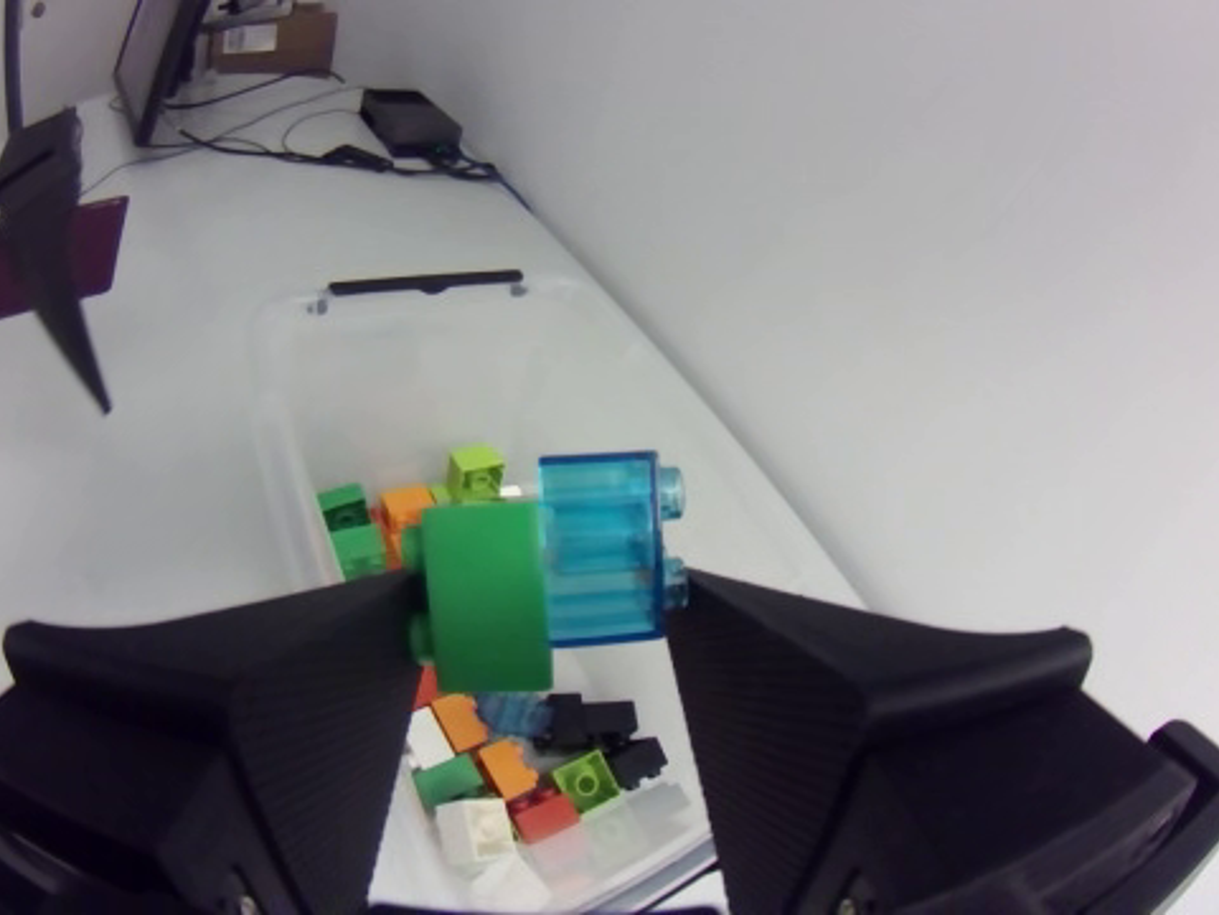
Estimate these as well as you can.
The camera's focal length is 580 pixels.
**Does the green brick at (582, 776) fail to be nearer the camera than the translucent blue brick at (610, 496)?**
yes

**For a time-of-flight sensor at the lens, would the orange brick at (463, 725) or the translucent blue brick at (610, 496) return its echo later? Answer the translucent blue brick at (610, 496) or the orange brick at (463, 725).**
the orange brick

**Counting pixel rows from the top of the image, which of the green brick at (582, 776) or the translucent blue brick at (610, 496) has the higher row index?**
the green brick

